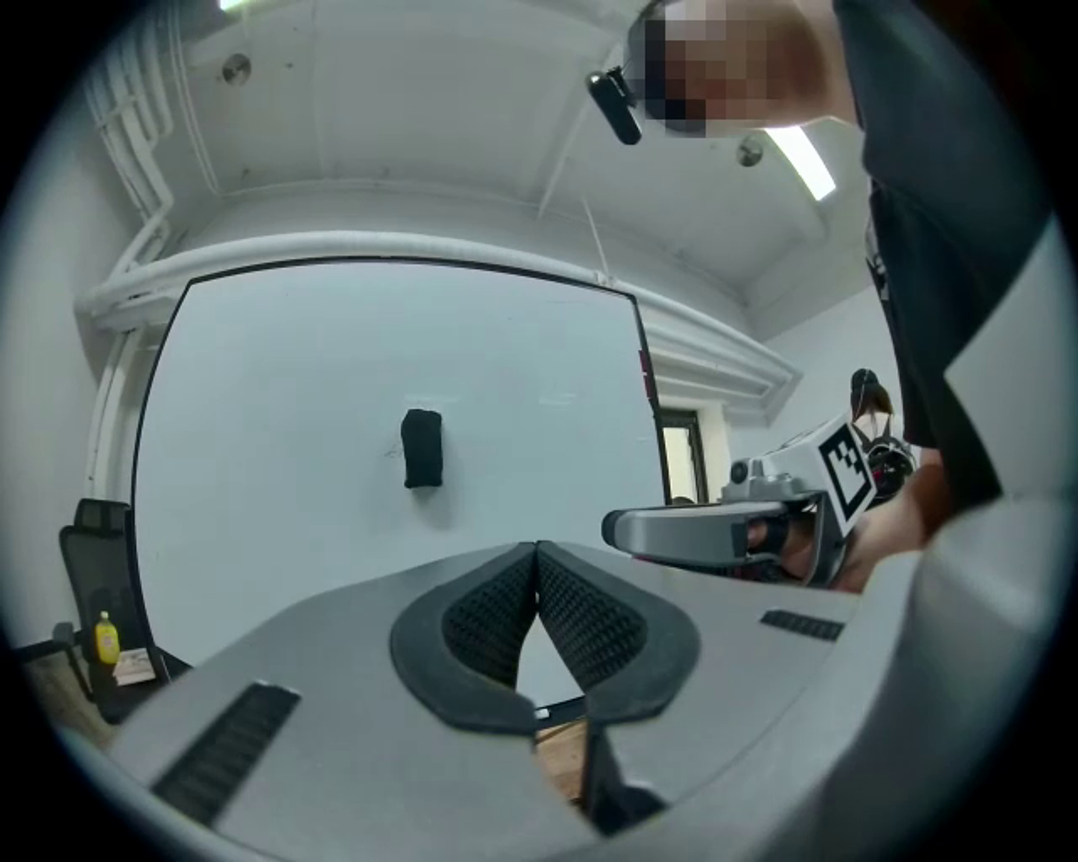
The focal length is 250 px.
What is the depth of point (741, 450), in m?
2.103
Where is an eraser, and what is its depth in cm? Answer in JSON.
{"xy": [421, 446], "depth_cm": 35.3}
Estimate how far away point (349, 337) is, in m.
0.387
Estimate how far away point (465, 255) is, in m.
0.797
